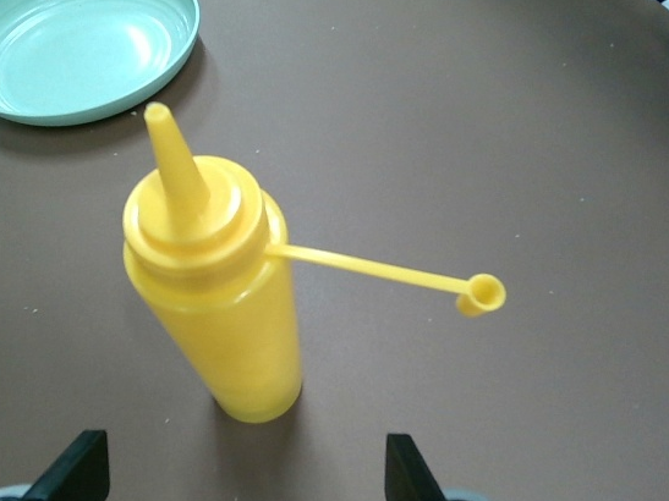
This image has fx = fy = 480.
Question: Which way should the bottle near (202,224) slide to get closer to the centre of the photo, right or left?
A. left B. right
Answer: B. right

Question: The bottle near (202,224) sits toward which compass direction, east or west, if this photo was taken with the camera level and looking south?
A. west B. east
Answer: B. east

